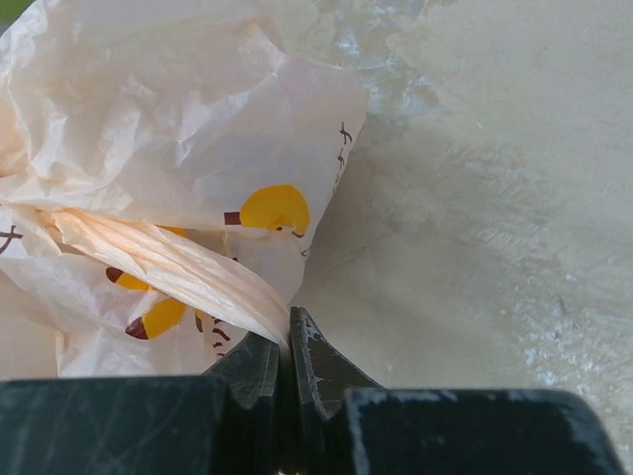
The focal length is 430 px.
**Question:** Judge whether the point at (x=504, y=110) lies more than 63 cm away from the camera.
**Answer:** no

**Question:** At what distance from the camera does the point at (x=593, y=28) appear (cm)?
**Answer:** 26.7 cm

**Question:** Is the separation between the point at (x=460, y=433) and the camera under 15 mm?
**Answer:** no

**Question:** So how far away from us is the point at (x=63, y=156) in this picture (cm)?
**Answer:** 14.6 cm

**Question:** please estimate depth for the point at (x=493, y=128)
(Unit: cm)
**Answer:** 28.1 cm

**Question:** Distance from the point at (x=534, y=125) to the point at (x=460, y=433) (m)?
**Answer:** 0.282 m

